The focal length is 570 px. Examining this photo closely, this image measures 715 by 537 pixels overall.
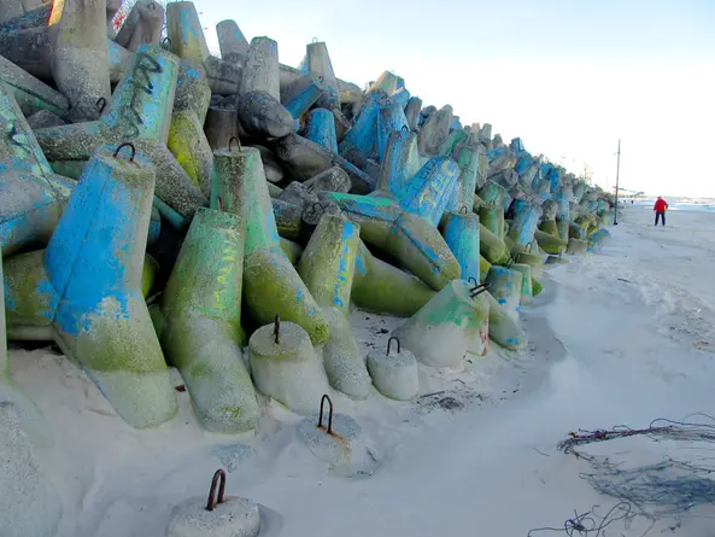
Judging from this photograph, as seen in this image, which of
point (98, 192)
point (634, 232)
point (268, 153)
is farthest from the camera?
point (634, 232)

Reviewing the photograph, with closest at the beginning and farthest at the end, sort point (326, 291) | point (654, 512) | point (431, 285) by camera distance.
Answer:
1. point (654, 512)
2. point (326, 291)
3. point (431, 285)

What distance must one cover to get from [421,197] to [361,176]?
90 cm

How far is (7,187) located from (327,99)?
3990 millimetres

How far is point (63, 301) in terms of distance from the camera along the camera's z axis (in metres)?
1.97

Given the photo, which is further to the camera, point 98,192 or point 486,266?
point 486,266

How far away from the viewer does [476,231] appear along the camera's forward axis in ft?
13.2

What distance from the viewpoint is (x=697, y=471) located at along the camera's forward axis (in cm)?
183

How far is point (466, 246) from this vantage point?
3.94 meters

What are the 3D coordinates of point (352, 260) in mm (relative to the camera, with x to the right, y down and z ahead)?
(-24, -43, 2898)

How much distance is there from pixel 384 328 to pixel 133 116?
5.58ft

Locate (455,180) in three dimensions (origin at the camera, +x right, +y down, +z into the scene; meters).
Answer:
(0.69, -0.62, 4.01)

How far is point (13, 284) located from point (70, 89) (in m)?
1.94

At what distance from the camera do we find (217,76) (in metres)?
5.01

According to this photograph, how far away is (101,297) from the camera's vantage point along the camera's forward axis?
1.95m

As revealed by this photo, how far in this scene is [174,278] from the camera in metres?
2.33

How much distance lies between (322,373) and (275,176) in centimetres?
222

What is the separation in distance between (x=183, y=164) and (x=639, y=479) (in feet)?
8.51

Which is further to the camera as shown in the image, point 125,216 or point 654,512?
point 125,216

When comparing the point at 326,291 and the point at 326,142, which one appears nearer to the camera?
the point at 326,291

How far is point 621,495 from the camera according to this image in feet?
5.61

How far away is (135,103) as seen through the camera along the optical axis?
2.88 metres

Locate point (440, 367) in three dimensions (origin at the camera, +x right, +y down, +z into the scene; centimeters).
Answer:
(42, 50, 287)
